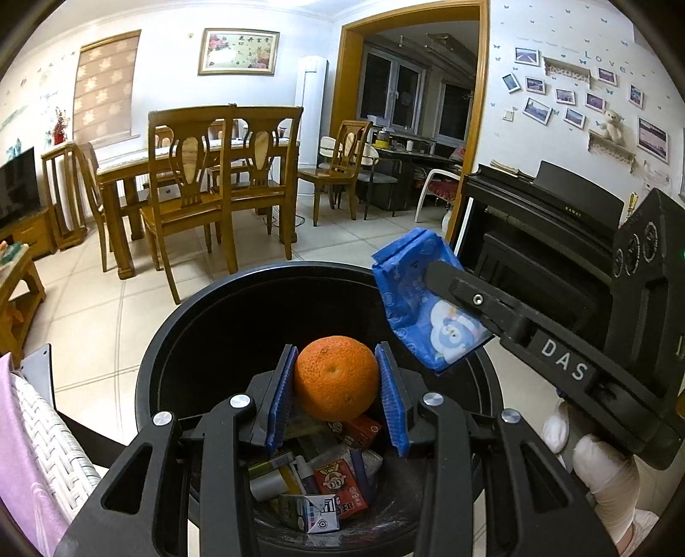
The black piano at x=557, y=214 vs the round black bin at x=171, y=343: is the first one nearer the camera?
no

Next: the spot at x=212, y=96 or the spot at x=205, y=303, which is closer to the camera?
the spot at x=205, y=303

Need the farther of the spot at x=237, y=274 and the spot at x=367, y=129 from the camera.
the spot at x=367, y=129

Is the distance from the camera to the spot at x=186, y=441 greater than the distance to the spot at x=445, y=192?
no

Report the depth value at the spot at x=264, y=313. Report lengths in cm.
approx. 26.6 centimeters

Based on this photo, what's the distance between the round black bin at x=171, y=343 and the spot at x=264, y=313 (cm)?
approx. 10.7 centimeters

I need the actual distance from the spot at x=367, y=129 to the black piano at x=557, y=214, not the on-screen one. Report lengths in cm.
approx. 179.9 centimeters

